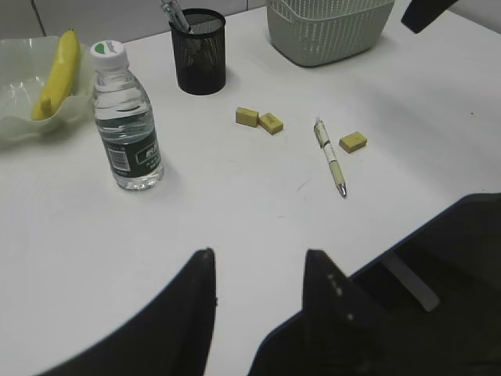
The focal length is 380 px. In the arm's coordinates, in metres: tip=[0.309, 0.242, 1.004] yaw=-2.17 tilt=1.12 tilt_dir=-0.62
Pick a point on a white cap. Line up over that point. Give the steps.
White cap: pixel (108, 54)
Where the gripper would land: below the image
Error right in the image: about -0.131 m
Error up in the image: about 0.259 m
Image right, in the arm's axes = (cos(yaw), sin(yaw)) = (cos(-2.17), sin(-2.17)) = (-0.564, -0.826)
Image up, in the arm's axes = (-sin(yaw), cos(yaw)) = (0.826, -0.564)
Move = error right * image right + error up * image up = -0.131 * (-0.564, -0.826) + 0.259 * (0.826, -0.564) = (0.288, -0.038) m
New position = tip + move = (0.309, 0.242) + (0.288, -0.038) = (0.597, 0.204) m
Distance to move = sqrt(0.288^2 + (-0.038)^2) = 0.290 m
Lined up before moving (within 0.02 m)? 0.290 >= 0.02, so no
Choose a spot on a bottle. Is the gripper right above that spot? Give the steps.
Bottle: pixel (122, 106)
Where the gripper would land: below the image
Error right in the image: about -0.125 m
Error up in the image: about 0.248 m
Image right, in the arm's axes = (cos(yaw), sin(yaw)) = (cos(-2.17), sin(-2.17)) = (-0.564, -0.826)
Image up, in the arm's axes = (-sin(yaw), cos(yaw)) = (0.826, -0.564)
Move = error right * image right + error up * image up = -0.125 * (-0.564, -0.826) + 0.248 * (0.826, -0.564) = (0.275, -0.037) m
New position = tip + move = (0.309, 0.242) + (0.275, -0.037) = (0.584, 0.205) m
Distance to move = sqrt(0.275^2 + (-0.037)^2) = 0.277 m
Lined up (within 0.02 m)? 0.277 >= 0.02, so no
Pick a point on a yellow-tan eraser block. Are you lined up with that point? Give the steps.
Yellow-tan eraser block: pixel (354, 141)
Where the gripper would land: below the image
Error right in the image: about 0.144 m
Error up in the image: about 0.330 m
Image right, in the arm's axes = (cos(yaw), sin(yaw)) = (cos(-2.17), sin(-2.17)) = (-0.564, -0.826)
Image up, in the arm's axes = (-sin(yaw), cos(yaw)) = (0.826, -0.564)
Move = error right * image right + error up * image up = 0.144 * (-0.564, -0.826) + 0.330 * (0.826, -0.564) = (0.191, -0.305) m
New position = tip + move = (0.309, 0.242) + (0.191, -0.305) = (0.500, -0.063) m
Distance to move = sqrt(0.191^2 + (-0.305)^2) = 0.360 m
Lined up (within 0.02 m)? 0.360 >= 0.02, so no
